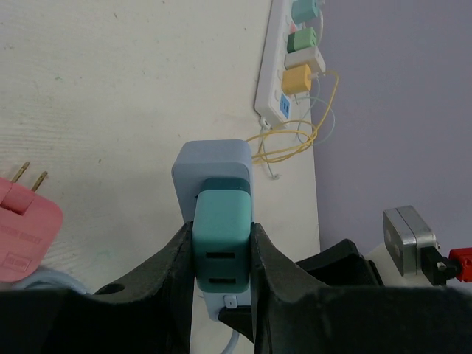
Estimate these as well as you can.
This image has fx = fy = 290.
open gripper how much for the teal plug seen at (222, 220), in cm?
2.4
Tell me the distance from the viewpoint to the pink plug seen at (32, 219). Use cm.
18.8
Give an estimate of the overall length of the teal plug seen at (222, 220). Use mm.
55
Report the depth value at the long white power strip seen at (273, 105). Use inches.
18.0
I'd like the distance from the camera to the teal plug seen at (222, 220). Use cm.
12.6
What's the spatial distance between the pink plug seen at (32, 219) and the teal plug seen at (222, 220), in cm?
14.4
